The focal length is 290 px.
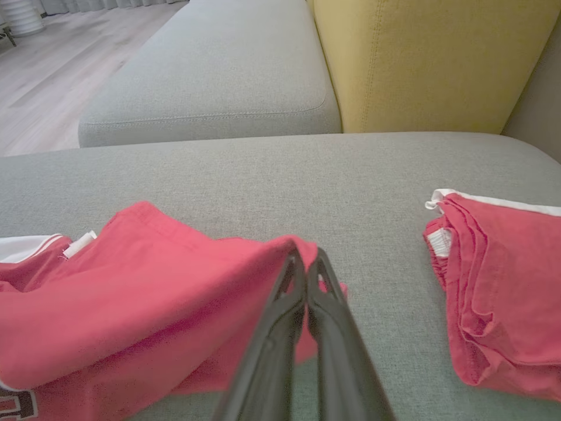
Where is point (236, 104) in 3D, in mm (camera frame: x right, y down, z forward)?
(-86, -210, 599)

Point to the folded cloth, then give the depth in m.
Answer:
(531, 292), 0.180 m

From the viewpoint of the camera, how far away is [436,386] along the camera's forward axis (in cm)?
18.7

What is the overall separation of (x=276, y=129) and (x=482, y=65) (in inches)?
14.54

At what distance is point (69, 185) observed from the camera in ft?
1.269

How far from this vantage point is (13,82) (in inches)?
73.33

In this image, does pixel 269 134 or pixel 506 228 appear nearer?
pixel 506 228

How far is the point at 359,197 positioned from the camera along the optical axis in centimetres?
32.1

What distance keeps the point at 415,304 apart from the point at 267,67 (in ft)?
2.054

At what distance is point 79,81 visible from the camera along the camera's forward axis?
1755 mm

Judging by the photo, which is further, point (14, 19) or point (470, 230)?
point (14, 19)

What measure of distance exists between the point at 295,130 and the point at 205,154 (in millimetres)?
238

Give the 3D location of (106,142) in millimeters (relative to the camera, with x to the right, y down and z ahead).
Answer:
(-351, -136, 618)

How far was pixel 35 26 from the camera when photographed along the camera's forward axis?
8.952 feet

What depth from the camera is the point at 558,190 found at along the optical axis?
33.2 cm

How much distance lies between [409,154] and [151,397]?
0.385 meters

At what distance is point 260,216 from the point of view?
1.012 ft

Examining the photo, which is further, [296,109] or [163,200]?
[296,109]
